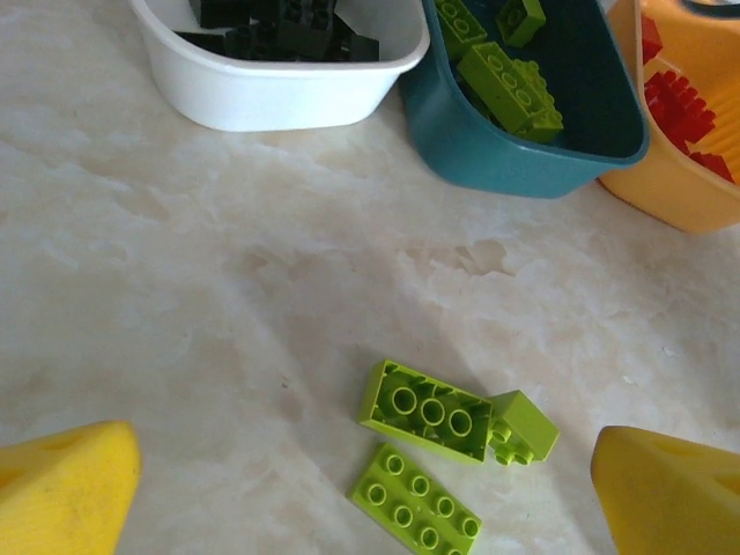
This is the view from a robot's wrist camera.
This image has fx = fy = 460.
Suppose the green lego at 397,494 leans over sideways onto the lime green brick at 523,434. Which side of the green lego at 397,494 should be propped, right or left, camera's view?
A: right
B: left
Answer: A
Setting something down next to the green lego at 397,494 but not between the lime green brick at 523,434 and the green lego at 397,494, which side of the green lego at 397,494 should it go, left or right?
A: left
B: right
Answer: A
